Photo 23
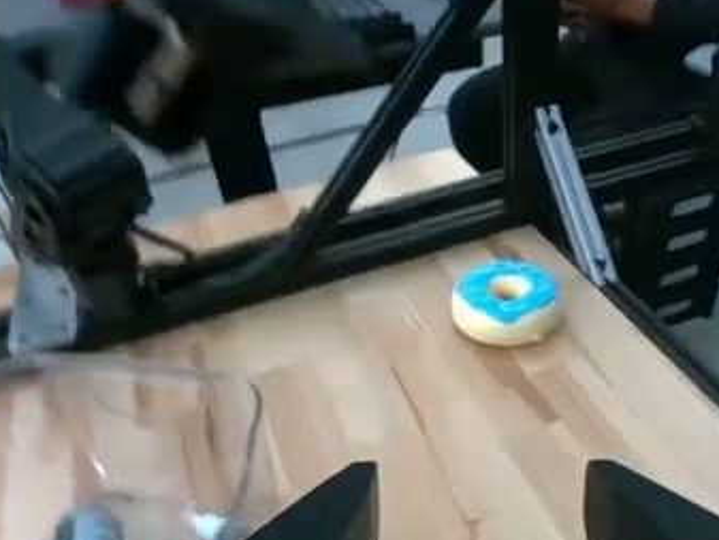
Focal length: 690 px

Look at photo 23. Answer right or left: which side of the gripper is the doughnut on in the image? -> right
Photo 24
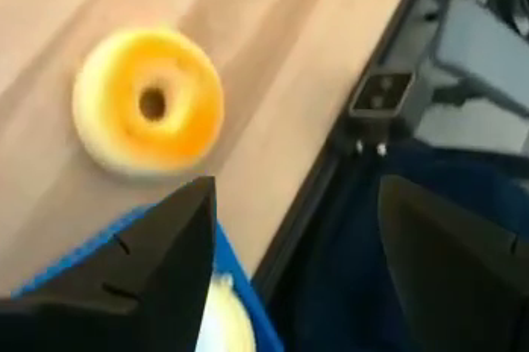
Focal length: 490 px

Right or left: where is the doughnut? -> left
